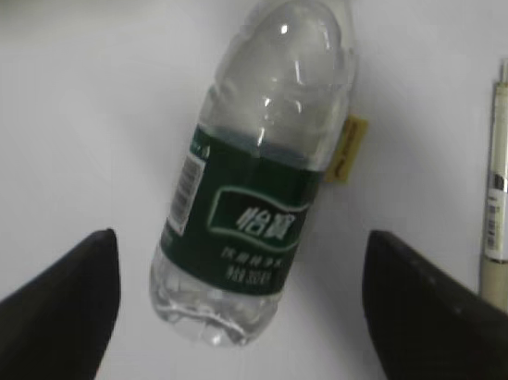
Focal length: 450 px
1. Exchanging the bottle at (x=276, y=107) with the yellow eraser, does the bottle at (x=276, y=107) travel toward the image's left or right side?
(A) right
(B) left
(A) right
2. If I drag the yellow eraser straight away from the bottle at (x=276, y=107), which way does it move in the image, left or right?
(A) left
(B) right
(B) right
